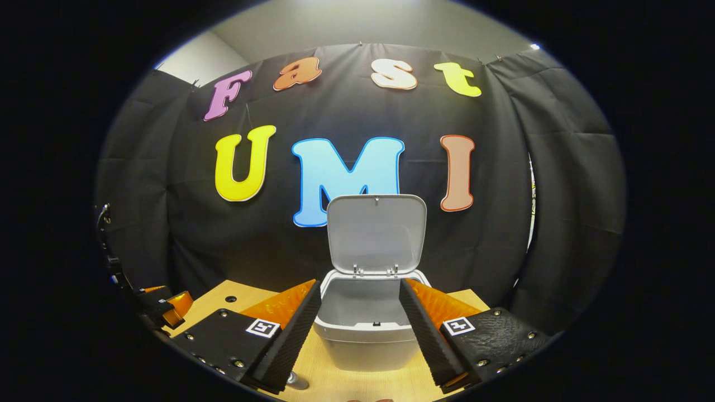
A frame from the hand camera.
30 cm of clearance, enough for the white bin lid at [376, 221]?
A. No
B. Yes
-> B. Yes
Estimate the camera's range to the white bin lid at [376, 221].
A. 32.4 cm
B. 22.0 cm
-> A. 32.4 cm
